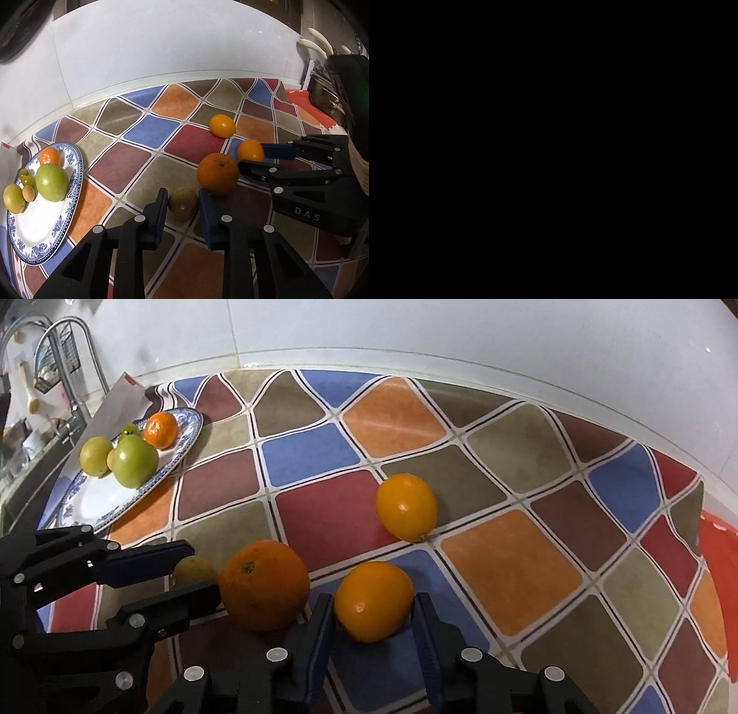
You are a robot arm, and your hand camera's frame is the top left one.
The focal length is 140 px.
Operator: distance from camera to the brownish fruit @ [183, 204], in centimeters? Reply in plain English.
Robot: Relative to the camera, the brownish fruit @ [183, 204] sits at a depth of 10.9 cm.
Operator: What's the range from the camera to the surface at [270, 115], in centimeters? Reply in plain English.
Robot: The distance from the camera to the surface at [270, 115] is 24.4 cm.
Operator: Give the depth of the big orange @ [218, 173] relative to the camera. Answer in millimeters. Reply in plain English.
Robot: Measured from the camera, the big orange @ [218, 173] is 119 mm away.
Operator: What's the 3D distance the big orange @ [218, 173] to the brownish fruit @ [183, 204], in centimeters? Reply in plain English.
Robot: The estimated distance from the brownish fruit @ [183, 204] to the big orange @ [218, 173] is 3.9 cm.
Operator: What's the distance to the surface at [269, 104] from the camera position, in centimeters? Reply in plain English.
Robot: The surface at [269, 104] is at a depth of 28.5 cm.
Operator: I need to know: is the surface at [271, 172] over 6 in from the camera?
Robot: No
